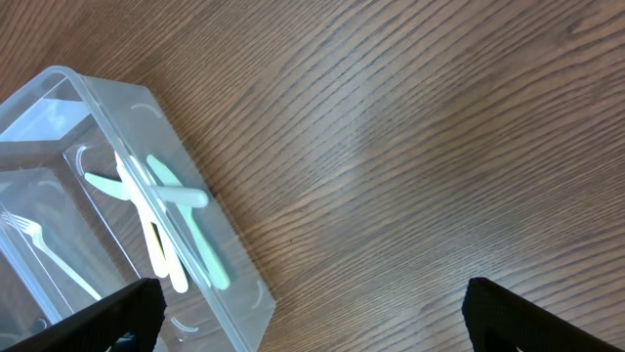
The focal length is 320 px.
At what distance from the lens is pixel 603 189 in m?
0.265

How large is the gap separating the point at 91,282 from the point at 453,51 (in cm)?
52.5

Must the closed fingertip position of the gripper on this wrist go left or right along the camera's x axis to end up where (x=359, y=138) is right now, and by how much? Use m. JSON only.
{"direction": "right", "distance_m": 0.049}

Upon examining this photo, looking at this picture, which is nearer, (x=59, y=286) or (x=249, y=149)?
(x=249, y=149)

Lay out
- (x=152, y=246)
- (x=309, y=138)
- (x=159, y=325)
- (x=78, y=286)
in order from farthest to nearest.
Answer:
(x=78, y=286) > (x=152, y=246) > (x=309, y=138) > (x=159, y=325)

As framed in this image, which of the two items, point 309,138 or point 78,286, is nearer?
point 309,138

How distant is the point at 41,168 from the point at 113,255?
0.145m

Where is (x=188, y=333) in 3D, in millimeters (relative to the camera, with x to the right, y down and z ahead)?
(-159, 209, 414)

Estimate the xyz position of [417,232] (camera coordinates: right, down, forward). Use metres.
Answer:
(0.106, 0.056, 0.312)

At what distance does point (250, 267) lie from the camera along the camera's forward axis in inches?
14.31

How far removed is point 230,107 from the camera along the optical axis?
0.332 meters

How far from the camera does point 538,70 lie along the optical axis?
25.8 centimetres

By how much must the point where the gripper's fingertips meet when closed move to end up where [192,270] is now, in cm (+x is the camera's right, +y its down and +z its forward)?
(-9.8, 4.6, 17.2)

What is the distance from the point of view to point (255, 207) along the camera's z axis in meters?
0.350

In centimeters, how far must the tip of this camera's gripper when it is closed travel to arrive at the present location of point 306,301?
28.6

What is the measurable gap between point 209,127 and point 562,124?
33.1cm

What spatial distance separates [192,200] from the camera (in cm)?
33.1

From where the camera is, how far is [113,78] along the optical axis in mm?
359

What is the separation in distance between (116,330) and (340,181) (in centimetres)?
25.9

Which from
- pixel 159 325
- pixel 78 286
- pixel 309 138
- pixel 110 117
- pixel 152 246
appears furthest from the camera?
pixel 78 286

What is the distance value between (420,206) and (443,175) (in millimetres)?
37

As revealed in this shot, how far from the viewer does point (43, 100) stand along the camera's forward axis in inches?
11.24

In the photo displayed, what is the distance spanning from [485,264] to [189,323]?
14.10 inches

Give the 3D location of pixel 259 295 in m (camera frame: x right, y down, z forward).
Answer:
(-0.057, 0.138, 0.361)

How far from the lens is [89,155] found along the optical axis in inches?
15.33

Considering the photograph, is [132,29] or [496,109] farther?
[132,29]

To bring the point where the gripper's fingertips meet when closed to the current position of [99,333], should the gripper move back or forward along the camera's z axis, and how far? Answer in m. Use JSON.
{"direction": "back", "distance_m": 0.027}
